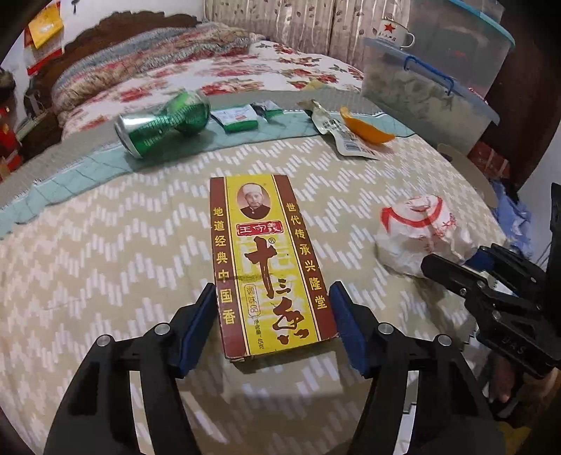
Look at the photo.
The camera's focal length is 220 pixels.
Q: Does the orange peel at (367, 128) appear closer to the camera than the bed at (217, 70) in this picture? Yes or no?
A: Yes.
Q: Does the green packet at (238, 117) appear closer to the camera than the crushed green can at (165, 121) in this picture? Yes or no?
A: No.
Q: Does the spot at pixel (173, 232) appear closer to the camera than the lidded plastic bin at (427, 88) in this picture? Yes or no?
A: Yes.
Q: Does the spot at pixel (129, 332) appear closer to the camera than the spot at pixel (345, 200) in this picture? Yes or no?
A: Yes.
Q: Does the spot at pixel (412, 327) appear closer to the camera than the torn sachet at (341, 138) in this picture? Yes or no?
A: Yes.
